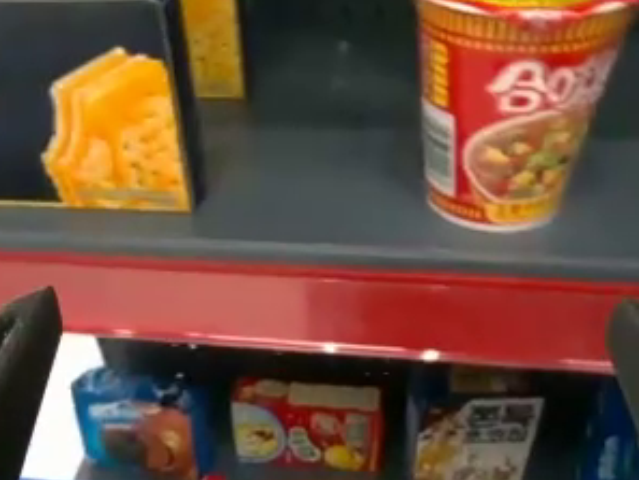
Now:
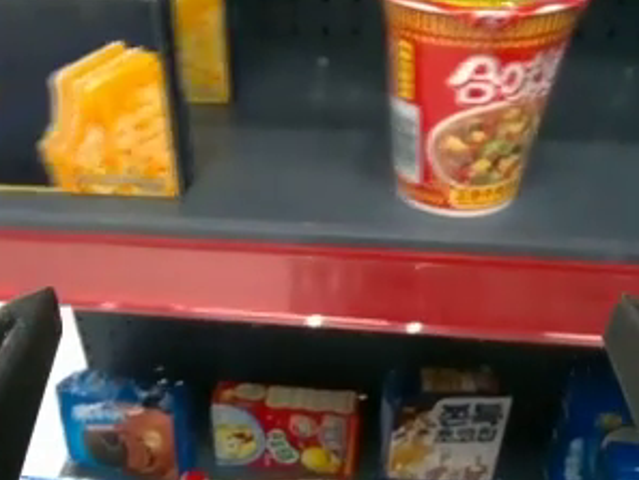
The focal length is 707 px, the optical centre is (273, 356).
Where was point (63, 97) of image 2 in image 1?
[62, 109]
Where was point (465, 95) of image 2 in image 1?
[508, 104]
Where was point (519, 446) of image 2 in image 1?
[551, 446]
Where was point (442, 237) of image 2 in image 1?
[476, 258]
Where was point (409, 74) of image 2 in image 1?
[445, 79]
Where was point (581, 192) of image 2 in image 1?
[632, 200]
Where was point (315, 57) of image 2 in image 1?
[335, 41]
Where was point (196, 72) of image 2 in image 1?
[208, 65]
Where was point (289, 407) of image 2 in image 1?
[310, 405]
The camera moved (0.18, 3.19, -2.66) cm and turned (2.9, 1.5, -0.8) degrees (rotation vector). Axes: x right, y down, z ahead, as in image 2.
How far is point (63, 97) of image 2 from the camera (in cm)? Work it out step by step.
Same point in image 1: (62, 109)
Lens distortion: small
Without the rotation = (62, 109) rotated by (-2.9, -1.5, 0.8) degrees = (49, 144)
Disparity in y = 144 - 97 = 47 px
Pixels from centre = 144 - 356 = -212 px
Depth = (focal length * move down - pixels from centre * move ahead) / disparity = (707 * 3.19 - (-212) * (-2.66)) / 47 = (2255.33 - 563.92) / 47 = 1691.41 / 47 = 36.0 cm
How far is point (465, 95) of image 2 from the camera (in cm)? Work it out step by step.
Same point in image 1: (508, 104)
Lens distortion: small
Without the rotation = (508, 104) rotated by (-2.9, -1.5, 0.8) degrees = (487, 149)
Disparity in y = 149 - 95 = 54 px
Pixels from centre = 149 - 356 = -207 px
Depth = (focal length * move down - pixels from centre * move ahead) / disparity = (707 * 3.19 - (-207) * (-2.66)) / 54 = (2255.33 - 550.62) / 54 = 1704.71 / 54 = 31.6 cm
